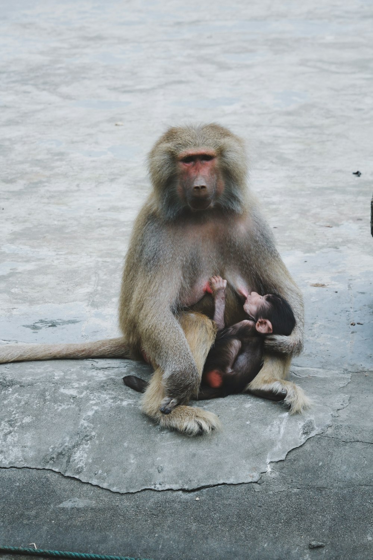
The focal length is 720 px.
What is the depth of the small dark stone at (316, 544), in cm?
310.0
